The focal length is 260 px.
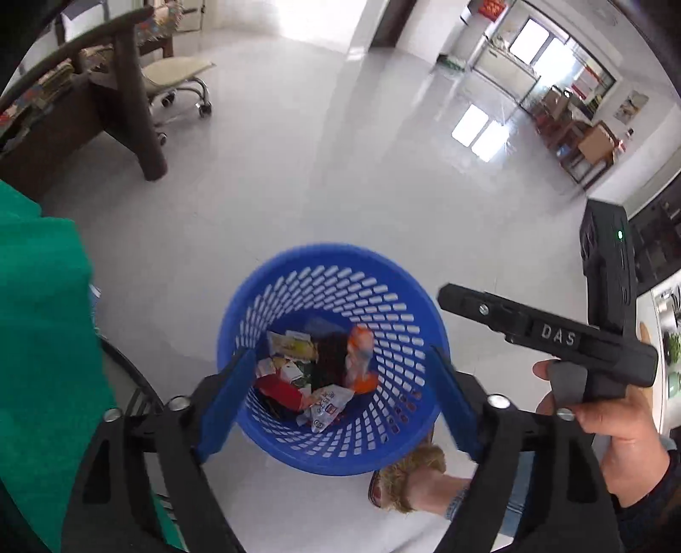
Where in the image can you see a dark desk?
(128, 98)

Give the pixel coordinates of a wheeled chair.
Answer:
[179, 81]

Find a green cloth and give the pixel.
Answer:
(43, 340)

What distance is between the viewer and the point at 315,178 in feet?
2.216

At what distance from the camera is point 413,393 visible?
304 millimetres

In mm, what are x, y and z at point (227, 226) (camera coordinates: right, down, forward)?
(-253, -132, 539)

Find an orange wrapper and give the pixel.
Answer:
(360, 353)

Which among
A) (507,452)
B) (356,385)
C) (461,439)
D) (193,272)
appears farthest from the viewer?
(193,272)

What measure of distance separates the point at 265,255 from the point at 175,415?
19.47 inches

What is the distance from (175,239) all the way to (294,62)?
4.273 feet

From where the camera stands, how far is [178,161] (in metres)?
0.572

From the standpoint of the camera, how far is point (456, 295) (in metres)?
0.137

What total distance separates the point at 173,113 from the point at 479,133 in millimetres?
1631

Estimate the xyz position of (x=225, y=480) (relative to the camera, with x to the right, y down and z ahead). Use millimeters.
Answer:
(-204, 346, 333)

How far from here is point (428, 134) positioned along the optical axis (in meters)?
1.009

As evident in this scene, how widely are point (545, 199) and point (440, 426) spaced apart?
1546 millimetres

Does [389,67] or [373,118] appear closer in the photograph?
[373,118]

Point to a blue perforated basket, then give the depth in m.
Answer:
(379, 298), 0.349 m

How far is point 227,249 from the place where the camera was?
0.517 meters

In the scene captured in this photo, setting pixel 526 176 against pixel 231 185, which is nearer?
pixel 231 185

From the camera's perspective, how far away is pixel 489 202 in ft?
3.002

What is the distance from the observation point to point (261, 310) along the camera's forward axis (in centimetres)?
30.8
